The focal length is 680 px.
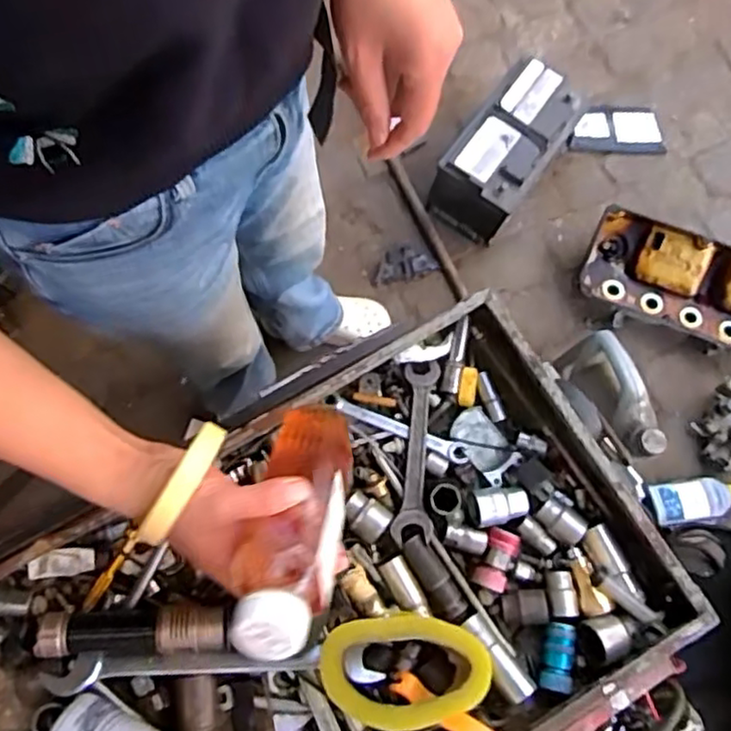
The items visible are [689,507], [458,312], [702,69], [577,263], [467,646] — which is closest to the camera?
[467,646]

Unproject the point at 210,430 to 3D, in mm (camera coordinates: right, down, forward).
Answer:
(-101, 42, 439)

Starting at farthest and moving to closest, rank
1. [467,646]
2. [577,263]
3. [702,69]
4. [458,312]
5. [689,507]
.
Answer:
[702,69]
[577,263]
[689,507]
[458,312]
[467,646]

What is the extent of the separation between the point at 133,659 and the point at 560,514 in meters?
0.396

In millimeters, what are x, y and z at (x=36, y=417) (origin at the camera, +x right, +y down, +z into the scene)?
(-195, 31, 394)

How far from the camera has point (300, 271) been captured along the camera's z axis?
3.194 ft

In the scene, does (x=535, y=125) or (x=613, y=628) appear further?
(x=535, y=125)

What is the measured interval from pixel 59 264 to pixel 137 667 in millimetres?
342

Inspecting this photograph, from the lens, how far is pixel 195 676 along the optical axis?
1.868 ft

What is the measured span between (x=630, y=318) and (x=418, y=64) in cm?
111.5

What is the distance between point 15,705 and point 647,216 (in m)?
1.359

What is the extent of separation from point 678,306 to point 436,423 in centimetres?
93.0

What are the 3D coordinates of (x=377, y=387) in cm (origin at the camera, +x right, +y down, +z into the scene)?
(1.1, 2.1, 65.3)

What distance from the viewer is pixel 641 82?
1573 millimetres

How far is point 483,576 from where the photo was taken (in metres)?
0.610

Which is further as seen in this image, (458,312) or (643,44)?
(643,44)

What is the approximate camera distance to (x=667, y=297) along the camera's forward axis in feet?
4.535

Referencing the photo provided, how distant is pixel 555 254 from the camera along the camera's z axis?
4.676 feet

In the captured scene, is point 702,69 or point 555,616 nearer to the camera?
point 555,616

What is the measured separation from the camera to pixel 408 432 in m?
0.647

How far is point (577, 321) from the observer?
1.419 meters

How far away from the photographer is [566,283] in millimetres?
1416

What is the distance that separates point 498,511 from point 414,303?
82.1 cm
